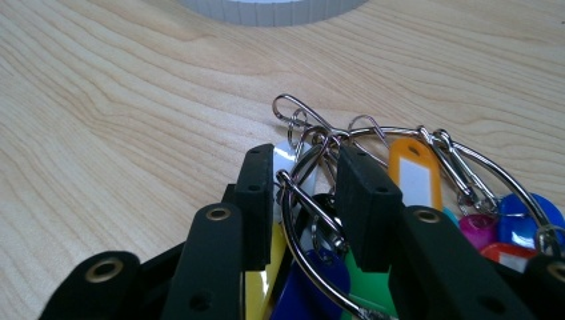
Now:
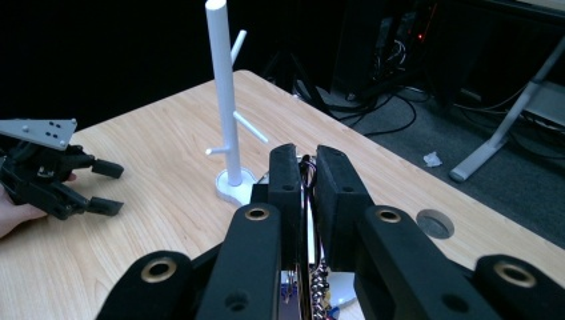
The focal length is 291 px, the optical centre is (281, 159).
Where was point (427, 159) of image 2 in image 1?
out of view
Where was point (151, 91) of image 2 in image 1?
out of view
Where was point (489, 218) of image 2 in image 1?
out of view
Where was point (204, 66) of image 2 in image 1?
out of view
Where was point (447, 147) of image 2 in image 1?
out of view
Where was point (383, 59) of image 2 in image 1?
out of view
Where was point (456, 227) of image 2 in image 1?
out of view
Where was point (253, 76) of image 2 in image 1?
out of view
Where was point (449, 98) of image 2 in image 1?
out of view
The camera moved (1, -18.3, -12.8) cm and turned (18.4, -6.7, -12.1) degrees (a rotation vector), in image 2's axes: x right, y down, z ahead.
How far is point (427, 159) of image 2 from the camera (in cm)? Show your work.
In image 1: out of view, so can't triangulate
Depth by eye ~ 141.3 cm
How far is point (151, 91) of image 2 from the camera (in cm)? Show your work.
In image 1: out of view, so can't triangulate
Depth by eye ~ 112.5 cm
